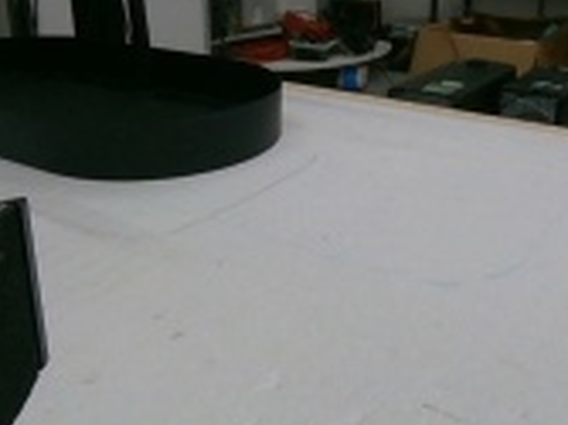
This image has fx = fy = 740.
Which is farther away in this picture, point <270, 144> or point <566, 280>?

Point <270, 144>.

How much further from the camera does point <253, 124> appear to be than point <484, 362>? Roughly is fine.

163 millimetres.

What's the distance from my viewpoint to point <144, 164>? Roughly is fine.

371 millimetres.

what is distance of point <260, 42> to the camera
Roughly is fine.

2421 millimetres.

Measure the straight-line distance from point <270, 144> to point <144, 164>. Roughly is fine.

76 millimetres.

